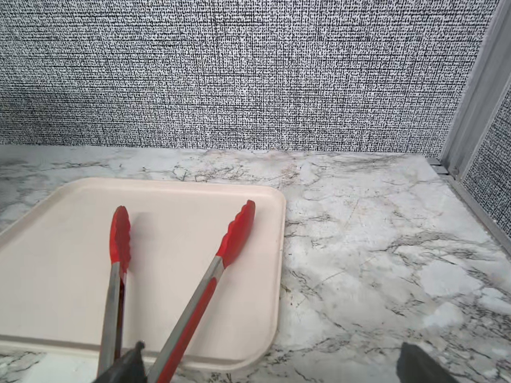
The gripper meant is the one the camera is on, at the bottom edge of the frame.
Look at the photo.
jaw tip to the smooth beige tray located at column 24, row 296 distance:
10.5 in
